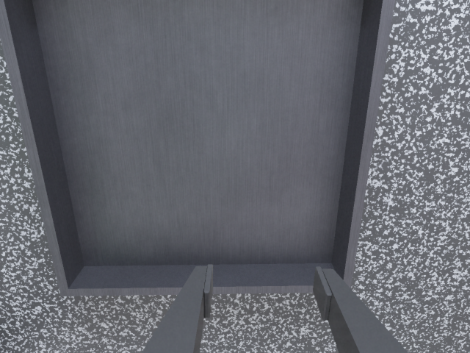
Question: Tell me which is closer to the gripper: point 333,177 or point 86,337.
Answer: Point 333,177 sits closer.

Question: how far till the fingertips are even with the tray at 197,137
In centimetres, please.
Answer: The tray at 197,137: 14.2 cm.

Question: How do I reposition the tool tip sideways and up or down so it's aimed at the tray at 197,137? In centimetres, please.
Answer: It needs 4.1 cm left and 2.4 cm up.

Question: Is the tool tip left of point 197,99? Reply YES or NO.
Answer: NO

